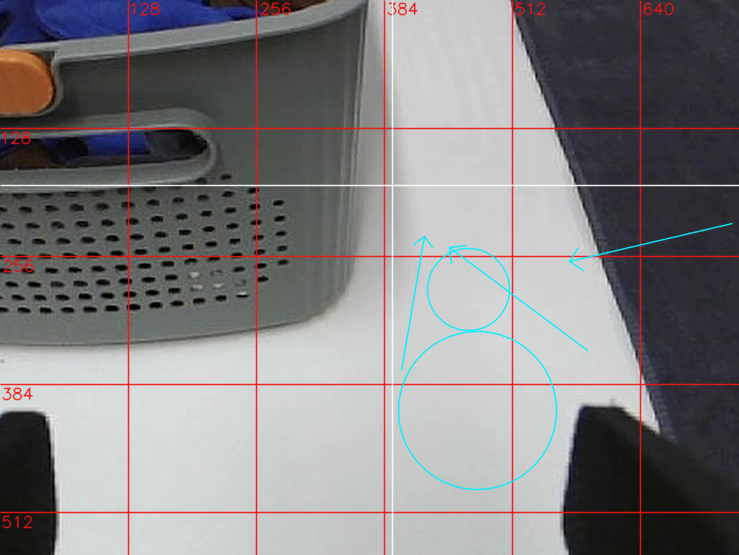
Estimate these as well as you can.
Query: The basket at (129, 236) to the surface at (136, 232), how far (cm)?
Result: 0.4 centimetres
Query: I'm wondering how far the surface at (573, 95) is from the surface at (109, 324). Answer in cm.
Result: 32.6 centimetres
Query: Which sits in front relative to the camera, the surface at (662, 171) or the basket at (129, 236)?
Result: the basket at (129, 236)
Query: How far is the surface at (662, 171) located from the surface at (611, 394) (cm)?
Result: 16.2 centimetres
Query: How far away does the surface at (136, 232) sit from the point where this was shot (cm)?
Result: 36.0 centimetres
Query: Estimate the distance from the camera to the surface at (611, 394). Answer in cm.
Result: 42.4 centimetres
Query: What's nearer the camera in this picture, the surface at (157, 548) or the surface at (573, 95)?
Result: the surface at (157, 548)
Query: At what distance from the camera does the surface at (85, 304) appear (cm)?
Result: 39.8 centimetres
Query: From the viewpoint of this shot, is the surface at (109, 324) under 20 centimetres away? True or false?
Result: false
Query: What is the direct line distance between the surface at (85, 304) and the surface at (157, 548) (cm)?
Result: 11.4 centimetres
